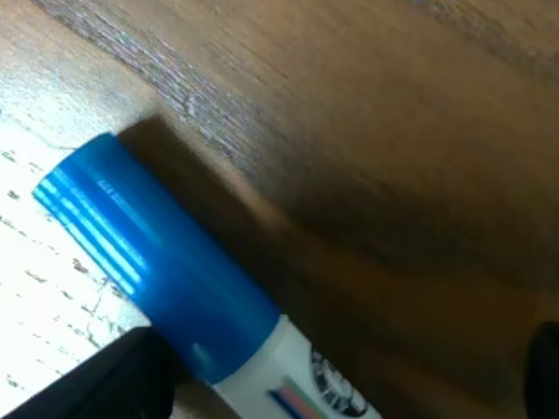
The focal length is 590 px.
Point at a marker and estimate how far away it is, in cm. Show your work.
Position in the image: (246, 351)
Edge pixels: (196, 372), (270, 301)
Span in pixels = √((270 - 196)² + (372 - 301)²) = 103 px
Physical span ≈ 1.5 cm
Depth = focal length × physical span / span in pixels = 590 × 1.5 / 103 = 8.6 cm
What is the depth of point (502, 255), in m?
0.096
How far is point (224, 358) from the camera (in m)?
0.085
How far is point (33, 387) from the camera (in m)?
0.099
